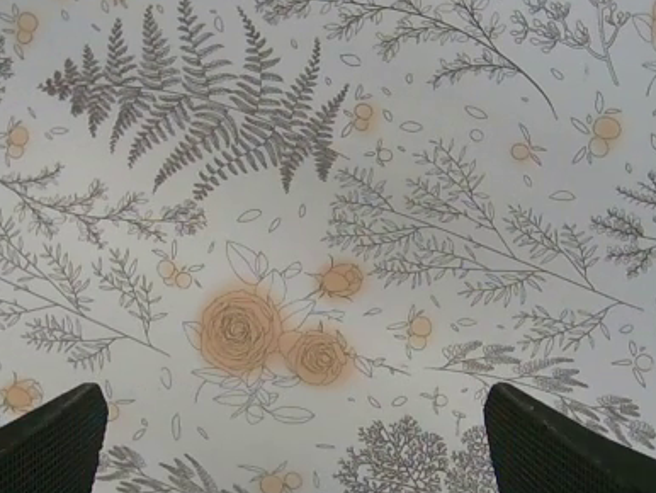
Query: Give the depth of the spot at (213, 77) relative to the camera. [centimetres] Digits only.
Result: 34.4
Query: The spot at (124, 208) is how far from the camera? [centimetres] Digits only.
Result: 33.8
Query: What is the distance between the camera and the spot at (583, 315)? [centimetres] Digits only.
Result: 32.2
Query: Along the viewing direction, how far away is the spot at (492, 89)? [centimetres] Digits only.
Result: 33.7
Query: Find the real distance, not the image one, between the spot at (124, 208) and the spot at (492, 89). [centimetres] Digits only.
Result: 19.1
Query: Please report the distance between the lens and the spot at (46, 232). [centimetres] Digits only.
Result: 33.8
